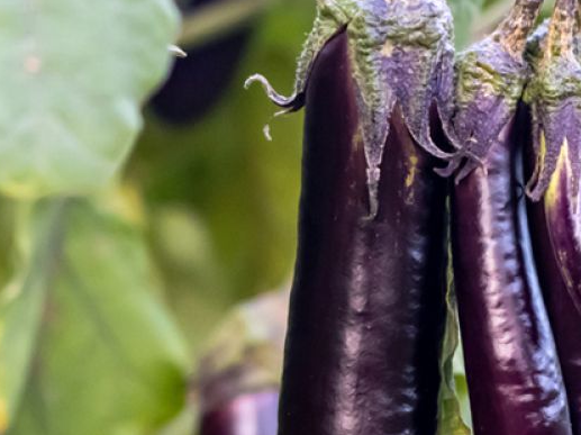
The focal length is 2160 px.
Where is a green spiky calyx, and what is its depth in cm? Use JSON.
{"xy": [557, 114], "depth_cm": 49.2}
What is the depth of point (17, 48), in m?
0.514
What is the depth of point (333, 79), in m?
0.495
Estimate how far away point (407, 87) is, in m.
0.491
